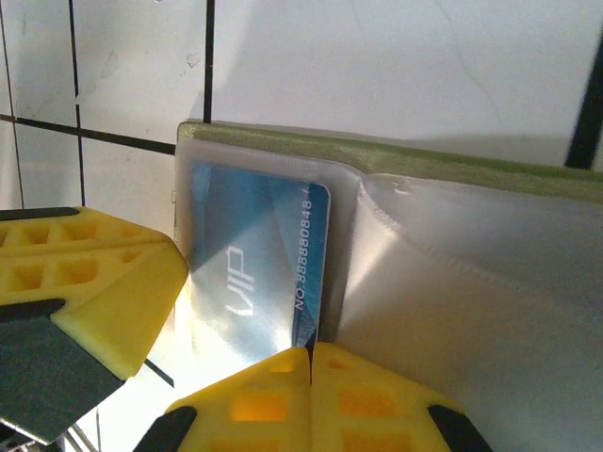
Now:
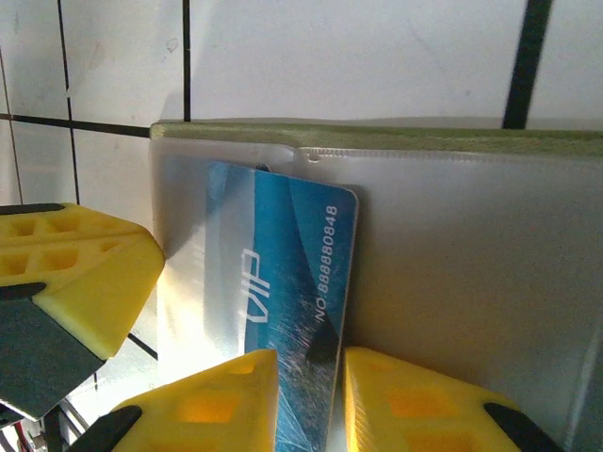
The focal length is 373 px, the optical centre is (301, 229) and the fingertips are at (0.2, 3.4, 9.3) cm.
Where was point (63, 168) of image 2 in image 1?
[69, 175]
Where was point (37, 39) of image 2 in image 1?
[46, 42]
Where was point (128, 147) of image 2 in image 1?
[141, 160]
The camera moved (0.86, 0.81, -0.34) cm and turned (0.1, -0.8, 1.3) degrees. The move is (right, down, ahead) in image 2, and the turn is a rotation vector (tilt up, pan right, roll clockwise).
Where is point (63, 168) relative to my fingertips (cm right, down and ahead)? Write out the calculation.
In image 1: (69, 175)
Lens distortion: small, but the point shifts too little to triangulate reliably
Estimated depth ≈ 20.2 cm
Right of the camera = (x - centre x) · depth / focal length = (63 - 301) · 20.2 / 373 = -12.9 cm
Down from the camera = (y - centre y) · depth / focal length = (168 - 229) · 20.2 / 373 = -3.3 cm
From the fingertips = (right, down, depth) - fingertips = (-12.9, -3.3, 20.2) - (0.2, 3.4, 9.3) = (-13.1, -6.7, 10.9) cm
Is that point where the fingertips would close? no
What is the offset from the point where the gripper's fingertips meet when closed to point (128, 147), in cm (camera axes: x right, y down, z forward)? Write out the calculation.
In image 1: (141, 160)
Lens distortion: small
Without the rotation = (141, 160) rotated by (-0.1, 0.8, -1.3) degrees = (146, 165)
Disparity in x = 146 - 128 = 18 px
Pixels from centre = 146 - 301 = -155 px
Depth = (focal length · move right - pixels from centre · move ahead) / disparity = (373 · 0.86 - (-155) · (-0.34)) / 18 = (320.78 - 52.7) / 18 = 268.08 / 18 = 14.9 cm
Right of the camera = (x - centre x) · depth / focal length = (128 - 301) · 14.9 / 373 = -6.9 cm
Down from the camera = (y - centre y) · depth / focal length = (147 - 229) · 14.9 / 373 = -3.3 cm
From the fingertips = (right, down, depth) - fingertips = (-6.9, -3.3, 14.9) - (0.2, 3.4, 9.3) = (-7.1, -6.7, 5.6) cm
Is that point where the fingertips would close? no
